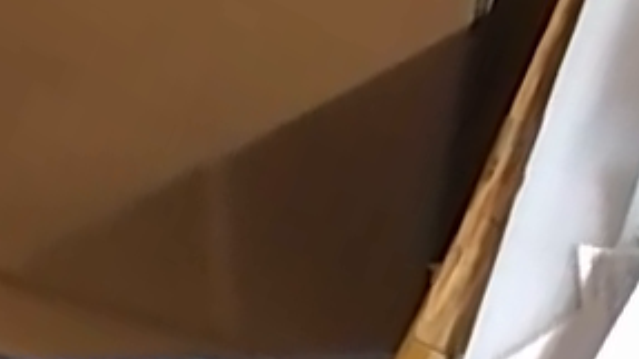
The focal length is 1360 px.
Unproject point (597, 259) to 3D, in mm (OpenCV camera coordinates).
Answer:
(97, 28, 472)

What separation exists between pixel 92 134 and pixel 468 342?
0.309 meters

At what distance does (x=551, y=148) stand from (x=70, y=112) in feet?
0.906

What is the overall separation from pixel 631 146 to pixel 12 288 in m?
0.553

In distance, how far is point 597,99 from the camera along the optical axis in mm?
515

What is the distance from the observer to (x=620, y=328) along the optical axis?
43.4cm

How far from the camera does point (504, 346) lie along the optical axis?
45.0 cm

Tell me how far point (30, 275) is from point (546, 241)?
1.725 ft

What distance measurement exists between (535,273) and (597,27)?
0.369ft

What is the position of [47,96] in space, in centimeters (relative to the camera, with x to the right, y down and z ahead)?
(-13.4, -4.0, 67.3)

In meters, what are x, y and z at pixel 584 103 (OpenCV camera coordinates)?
(0.100, -0.028, 0.515)

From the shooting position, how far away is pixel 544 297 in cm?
46.7

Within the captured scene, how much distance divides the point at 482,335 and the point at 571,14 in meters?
0.152

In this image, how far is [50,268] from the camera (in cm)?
91.9

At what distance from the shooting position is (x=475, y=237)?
48.3 centimetres

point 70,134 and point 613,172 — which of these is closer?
point 613,172

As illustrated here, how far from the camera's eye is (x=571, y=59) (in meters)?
0.530

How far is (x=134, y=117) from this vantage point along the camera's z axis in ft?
2.219

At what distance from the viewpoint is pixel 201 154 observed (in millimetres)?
718
